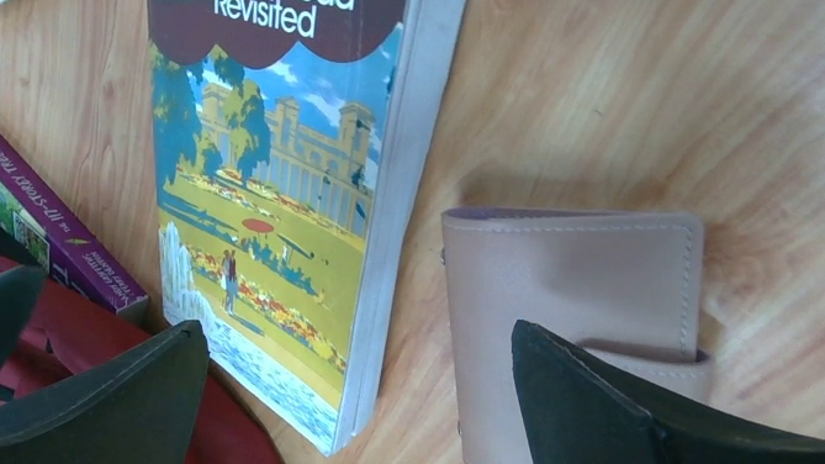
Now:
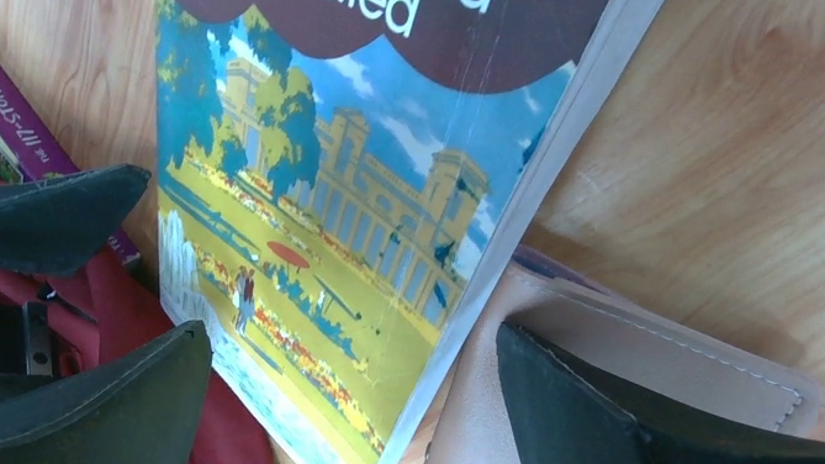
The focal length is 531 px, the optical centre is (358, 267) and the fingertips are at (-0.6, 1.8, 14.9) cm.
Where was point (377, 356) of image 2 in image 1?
[329, 283]
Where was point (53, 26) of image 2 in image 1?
[70, 121]
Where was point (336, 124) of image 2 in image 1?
[278, 110]
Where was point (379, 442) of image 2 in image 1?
[341, 361]
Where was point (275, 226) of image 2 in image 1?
[247, 205]
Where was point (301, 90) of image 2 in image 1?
[253, 94]
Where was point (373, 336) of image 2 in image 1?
[324, 267]
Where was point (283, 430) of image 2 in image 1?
[270, 390]
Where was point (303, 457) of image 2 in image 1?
[288, 408]
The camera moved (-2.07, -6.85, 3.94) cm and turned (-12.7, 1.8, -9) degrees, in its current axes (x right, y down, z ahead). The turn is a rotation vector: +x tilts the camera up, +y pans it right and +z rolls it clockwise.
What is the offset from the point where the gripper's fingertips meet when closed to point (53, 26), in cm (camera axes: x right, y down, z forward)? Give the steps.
Match in image 1: (70, 121)
Lens distortion: small
Without the rotation = (70, 121) rotated by (12.7, -1.8, 9) degrees = (56, -72)
Parallax in y = -72 - 26 = -98 px
Pixels from centre = -72 - 267 = -339 px
Depth = (focal length × move down - pixels from centre × move ahead) / parallax = (531 × (-6.85) - (-339) × 3.94) / (-98) = (-3637.35 - (-1335.66)) / (-98) = -2301.69 / (-98) = 23.5 cm
Right of the camera ≈ -13.7 cm
Down from the camera ≈ -10.8 cm
From the fingertips = (right, down, depth) - fingertips = (-13.7, -10.8, 23.5) - (-0.6, 1.8, 14.9) = (-13.1, -12.6, 8.6) cm
Between the fingers? no
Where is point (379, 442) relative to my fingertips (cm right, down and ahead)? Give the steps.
Match in image 1: (341, 361)
Lens distortion: small
Without the rotation = (341, 361) rotated by (12.7, -1.8, 9) degrees = (319, 238)
Parallax in y = 238 - 442 = -204 px
Pixels from centre = 238 - 267 = -29 px
Depth = (focal length × move down - pixels from centre × move ahead) / parallax = (531 × (-6.85) - (-29) × 3.94) / (-204) = (-3637.35 - (-114.26)) / (-204) = -3523.09 / (-204) = 17.3 cm
Right of the camera = (x - centre x) × depth / focal length = (379 - 358) × 17.3 / 531 = 0.7 cm
Down from the camera = (y - centre y) × depth / focal length = (442 - 267) × 17.3 / 531 = 5.7 cm
From the fingertips = (right, down, depth) - fingertips = (0.7, 5.7, 17.3) - (-0.6, 1.8, 14.9) = (1.3, 3.9, 2.4) cm
Between the fingers? no
